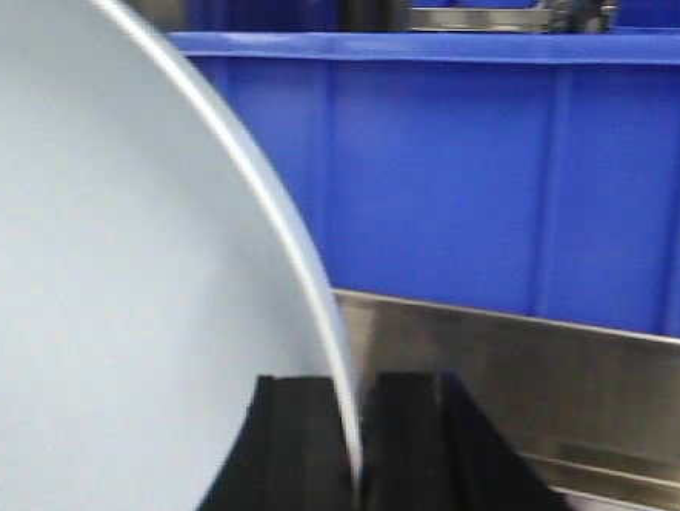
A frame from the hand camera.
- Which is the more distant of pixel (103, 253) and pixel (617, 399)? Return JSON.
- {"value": "pixel (617, 399)"}
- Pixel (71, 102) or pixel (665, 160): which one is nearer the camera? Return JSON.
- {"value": "pixel (71, 102)"}
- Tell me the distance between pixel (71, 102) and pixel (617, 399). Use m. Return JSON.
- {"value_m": 0.364}
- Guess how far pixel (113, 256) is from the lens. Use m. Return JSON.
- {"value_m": 0.150}
